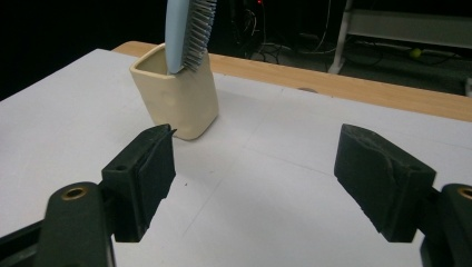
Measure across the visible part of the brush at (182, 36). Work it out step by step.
Actual size ≈ 4.2 cm
Edge pixels: (165, 35), (208, 38)
Size in the image = √((208 − 165)² + (38 − 35)²) = 43 px
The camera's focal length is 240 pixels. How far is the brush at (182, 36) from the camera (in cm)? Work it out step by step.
Depth = focal length × actual size ÷ size in the image = 240 × 4.2 ÷ 43 = 23.4 cm
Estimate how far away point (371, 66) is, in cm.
163.8
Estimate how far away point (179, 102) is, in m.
0.291
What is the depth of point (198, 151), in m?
0.329
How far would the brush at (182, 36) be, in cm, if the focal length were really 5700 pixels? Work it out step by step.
Depth = focal length × actual size ÷ size in the image = 5700 × 4.2 ÷ 43 = 556.7 cm
